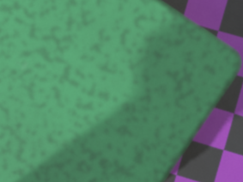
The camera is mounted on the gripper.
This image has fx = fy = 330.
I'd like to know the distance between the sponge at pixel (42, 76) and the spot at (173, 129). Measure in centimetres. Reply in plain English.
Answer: They're about 3.0 centimetres apart.
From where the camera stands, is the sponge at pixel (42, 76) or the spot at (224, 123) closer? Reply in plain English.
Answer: Going with the sponge at pixel (42, 76).
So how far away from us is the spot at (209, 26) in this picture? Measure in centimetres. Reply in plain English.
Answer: About 10.6 centimetres from the camera.
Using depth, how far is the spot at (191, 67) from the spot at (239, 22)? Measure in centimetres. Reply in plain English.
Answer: Somewhere around 4.7 centimetres.
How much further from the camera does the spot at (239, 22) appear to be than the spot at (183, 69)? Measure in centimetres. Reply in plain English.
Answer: It's 3.7 centimetres farther away.
